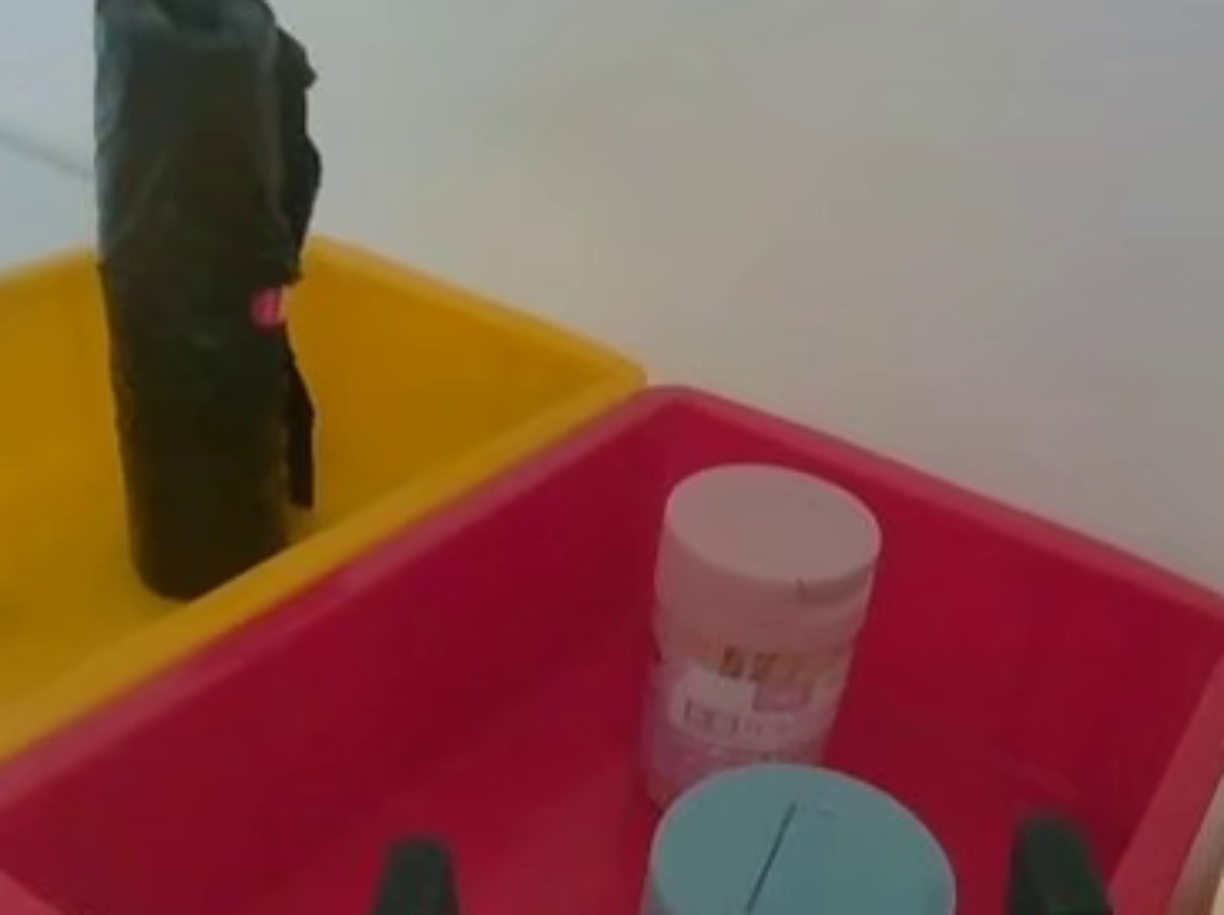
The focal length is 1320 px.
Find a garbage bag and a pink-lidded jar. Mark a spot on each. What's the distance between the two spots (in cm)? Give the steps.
Garbage bag: pixel (209, 172), depth ≈ 30.6 cm
Pink-lidded jar: pixel (766, 547), depth ≈ 29.1 cm
Offset across the image ≈ 15.6 cm
Depth offset = 30.6 - 29.1 = 1.5 cm
Total distance = sqrt(offset across the image^2 + depth offset^2) = sqrt(15.6^2 + 1.5^2) = 15.7 cm
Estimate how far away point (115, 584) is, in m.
0.382
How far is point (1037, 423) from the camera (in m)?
0.432
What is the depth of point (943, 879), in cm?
21.2
